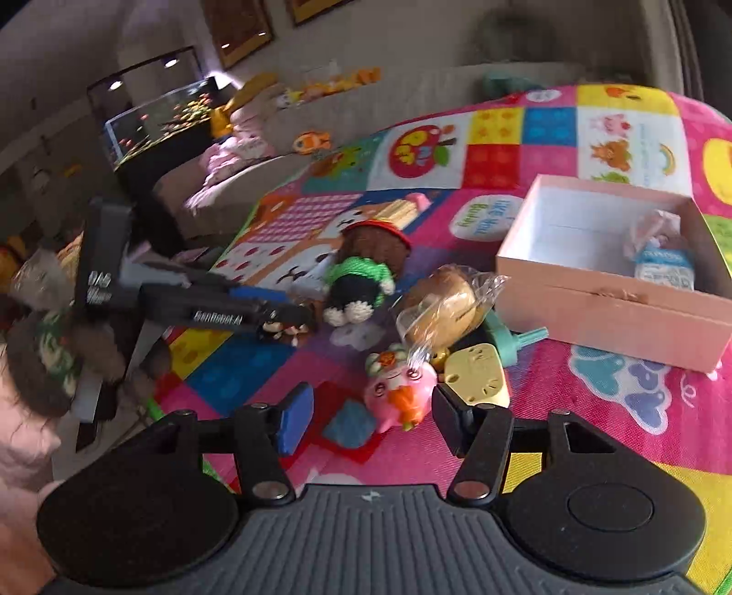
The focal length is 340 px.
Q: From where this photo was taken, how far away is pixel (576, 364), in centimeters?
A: 21.7
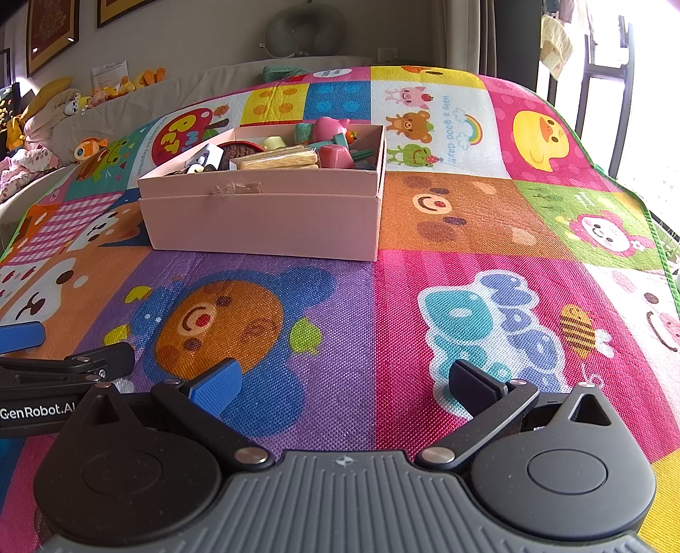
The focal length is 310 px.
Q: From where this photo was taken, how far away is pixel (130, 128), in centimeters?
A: 105.6
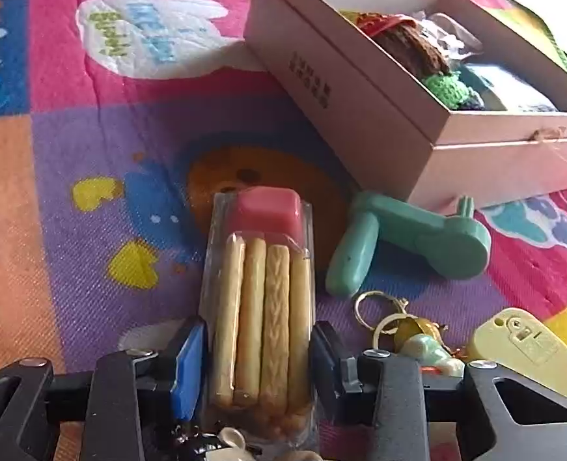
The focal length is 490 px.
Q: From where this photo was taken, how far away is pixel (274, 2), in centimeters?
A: 29.6
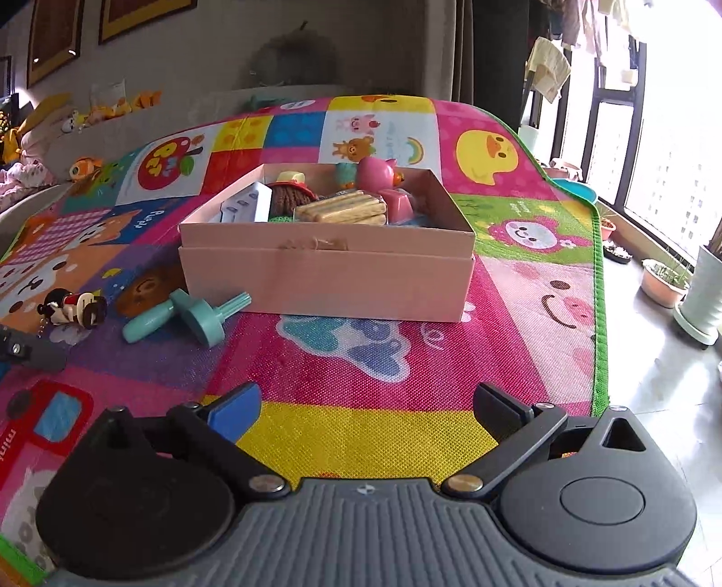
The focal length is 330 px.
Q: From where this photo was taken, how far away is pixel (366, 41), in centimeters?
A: 106.6
